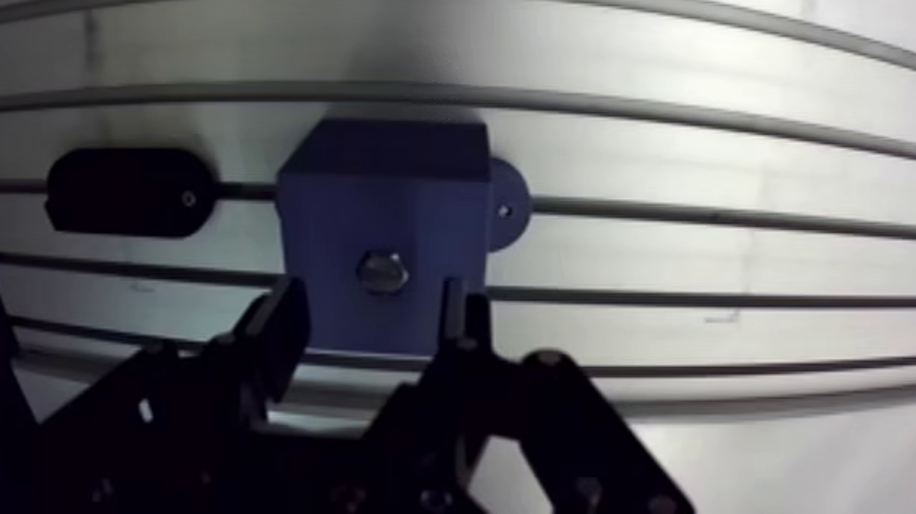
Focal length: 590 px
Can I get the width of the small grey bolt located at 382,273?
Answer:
1.8 centimeters
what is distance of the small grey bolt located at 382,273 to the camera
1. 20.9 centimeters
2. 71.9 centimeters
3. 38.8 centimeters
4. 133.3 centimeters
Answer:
1.
